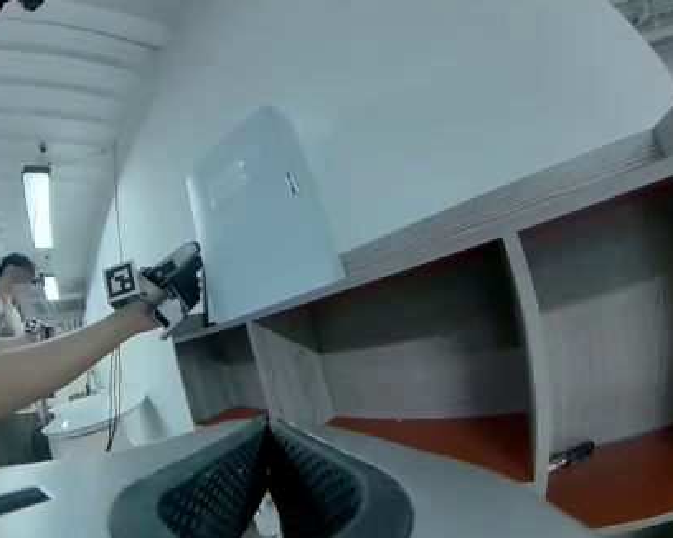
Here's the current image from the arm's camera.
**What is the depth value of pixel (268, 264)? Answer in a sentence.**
From where the picture was taken, pixel (268, 264) is about 36.3 centimetres away.

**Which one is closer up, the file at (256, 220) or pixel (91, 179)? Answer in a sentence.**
Between the file at (256, 220) and pixel (91, 179), the one more in the foreground is the file at (256, 220).

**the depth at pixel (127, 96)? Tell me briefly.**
Looking through the camera, pixel (127, 96) is about 112.6 centimetres away.

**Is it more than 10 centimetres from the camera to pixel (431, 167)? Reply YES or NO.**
YES

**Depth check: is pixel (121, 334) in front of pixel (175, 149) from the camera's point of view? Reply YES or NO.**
YES

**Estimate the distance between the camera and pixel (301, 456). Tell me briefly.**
The depth of pixel (301, 456) is 7.7 centimetres.

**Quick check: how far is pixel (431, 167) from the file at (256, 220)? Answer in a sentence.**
The segment joining pixel (431, 167) and the file at (256, 220) has a length of 26.0 centimetres.

